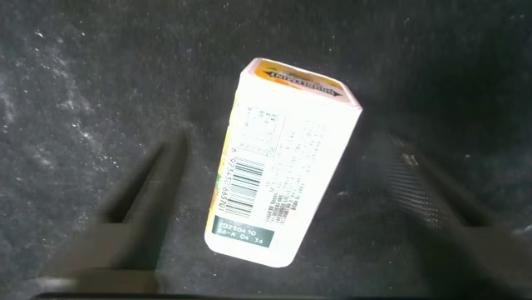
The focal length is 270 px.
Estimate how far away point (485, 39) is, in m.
0.107
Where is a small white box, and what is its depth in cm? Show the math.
Location: (283, 162)
Edge pixels: (221, 150), (330, 179)
Size in pixels = sqrt((330 - 221)^2 + (179 - 150)^2) = 113 px
Physical size: about 4.1 cm
Depth = focal length * physical size / size in pixels = 270 * 4.1 / 113 = 9.8 cm
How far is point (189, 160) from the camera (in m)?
0.143
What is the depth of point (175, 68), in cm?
12.3
